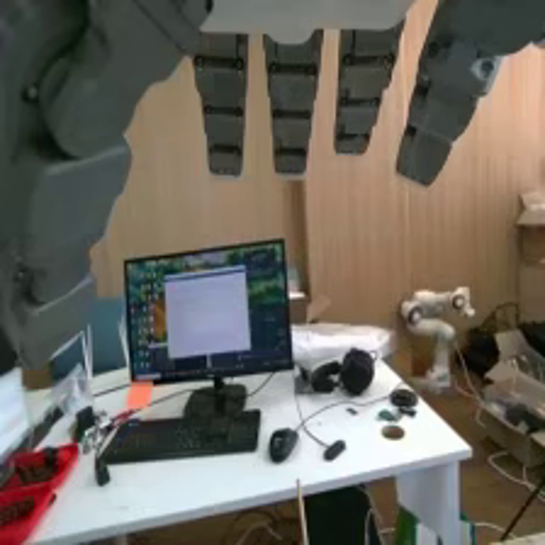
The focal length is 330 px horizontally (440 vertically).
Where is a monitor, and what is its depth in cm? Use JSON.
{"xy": [210, 310], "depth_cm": 108.7}
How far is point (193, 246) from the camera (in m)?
2.708
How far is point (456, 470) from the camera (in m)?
0.810
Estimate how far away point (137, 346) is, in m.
1.094
